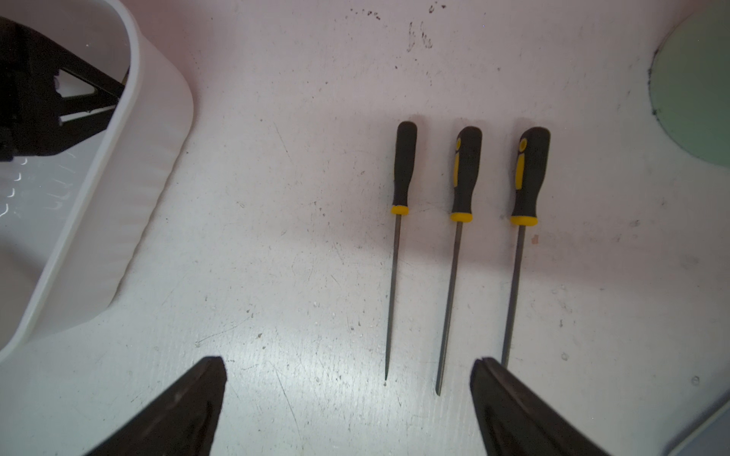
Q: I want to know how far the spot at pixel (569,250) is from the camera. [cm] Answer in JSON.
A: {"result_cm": 18.2}
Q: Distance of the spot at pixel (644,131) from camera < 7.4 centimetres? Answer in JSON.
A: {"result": false}
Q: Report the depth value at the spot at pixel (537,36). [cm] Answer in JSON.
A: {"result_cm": 19.0}
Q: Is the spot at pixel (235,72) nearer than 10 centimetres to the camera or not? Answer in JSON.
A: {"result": false}
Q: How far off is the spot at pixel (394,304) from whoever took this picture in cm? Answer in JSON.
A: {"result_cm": 19.5}
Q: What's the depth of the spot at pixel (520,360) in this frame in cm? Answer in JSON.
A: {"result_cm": 18.2}
